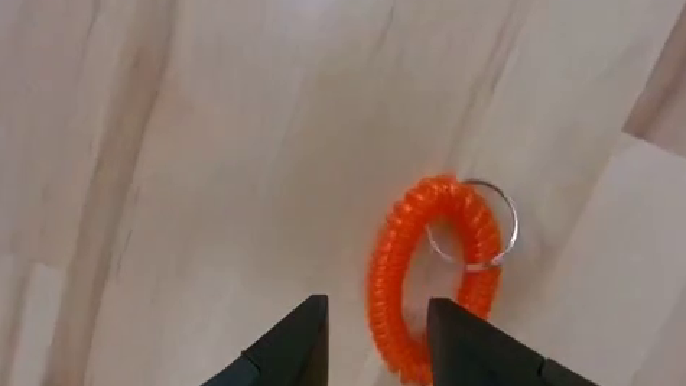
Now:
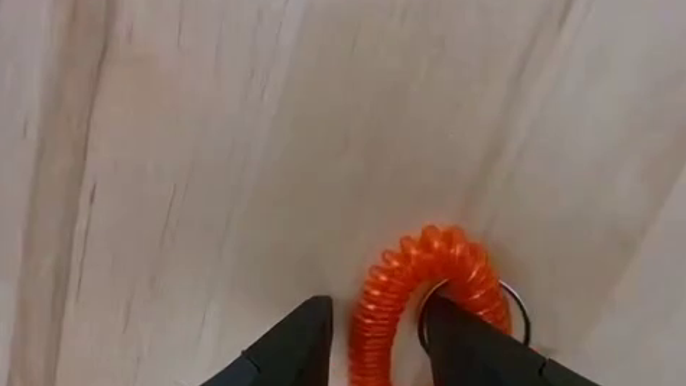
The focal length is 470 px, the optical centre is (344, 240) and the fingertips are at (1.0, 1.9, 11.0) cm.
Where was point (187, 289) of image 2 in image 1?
[209, 274]
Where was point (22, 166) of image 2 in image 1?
[83, 176]
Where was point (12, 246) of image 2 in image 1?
[67, 240]
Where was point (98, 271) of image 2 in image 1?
[136, 259]
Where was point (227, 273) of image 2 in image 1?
[245, 261]
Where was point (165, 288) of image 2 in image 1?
[191, 273]
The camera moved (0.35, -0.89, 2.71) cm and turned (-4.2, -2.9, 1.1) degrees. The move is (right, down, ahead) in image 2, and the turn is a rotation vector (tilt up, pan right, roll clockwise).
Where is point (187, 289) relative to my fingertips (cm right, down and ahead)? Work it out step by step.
Same point in image 1: (209, 274)
Lens distortion: small
With the camera's turn undone = (209, 274) rotated by (4.2, 2.9, -1.1) degrees = (235, 242)
Parallax in x = 235 - 187 = 48 px
Pixels from centre = 235 - 344 = -109 px
Depth = (focal length * move right - pixels from centre * move ahead) / parallax = (470 * 0.35 - (-109) * 2.71) / 48 = (164.5 - (-295.39)) / 48 = 459.89 / 48 = 9.6 cm
Right of the camera = (x - centre x) * depth / focal length = (187 - 344) * 9.6 / 470 = -3.2 cm
Down from the camera = (y - centre y) * depth / focal length = (289 - 240) * 9.6 / 470 = 1.0 cm
Offset = (right, down, depth) - fingertips = (-3.2, 1.0, 9.6) - (1.0, 1.9, 11.0) = (-4.2, -0.9, -1.4) cm
Between the fingers? maybe
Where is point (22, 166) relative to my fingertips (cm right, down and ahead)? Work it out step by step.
Same point in image 1: (83, 176)
Lens distortion: small
With the camera's turn undone = (83, 176) rotated by (4.2, 2.9, -1.1) degrees = (109, 147)
Parallax in x = 109 - 22 = 87 px
Pixels from centre = 109 - 344 = -235 px
Depth = (focal length * move right - pixels from centre * move ahead) / parallax = (470 * 0.35 - (-235) * 2.71) / 87 = (164.5 - (-636.85)) / 87 = 801.35 / 87 = 9.2 cm
Right of the camera = (x - centre x) * depth / focal length = (22 - 344) * 9.2 / 470 = -6.3 cm
Down from the camera = (y - centre y) * depth / focal length = (166 - 240) * 9.2 / 470 = -1.4 cm
Offset = (right, down, depth) - fingertips = (-6.3, -1.4, 9.2) - (1.0, 1.9, 11.0) = (-7.3, -3.3, -1.8) cm
Between the fingers? no
